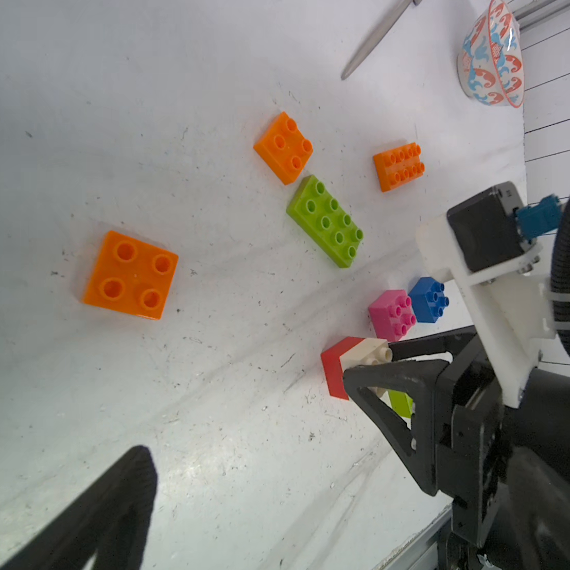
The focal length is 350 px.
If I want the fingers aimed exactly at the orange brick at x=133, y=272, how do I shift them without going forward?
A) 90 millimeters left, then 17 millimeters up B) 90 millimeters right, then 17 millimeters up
A)
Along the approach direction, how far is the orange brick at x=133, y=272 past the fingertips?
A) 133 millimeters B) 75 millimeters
B)
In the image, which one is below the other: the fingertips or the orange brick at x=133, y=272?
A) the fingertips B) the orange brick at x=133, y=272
A)
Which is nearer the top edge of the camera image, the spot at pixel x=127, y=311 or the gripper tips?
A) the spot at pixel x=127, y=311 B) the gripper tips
A)
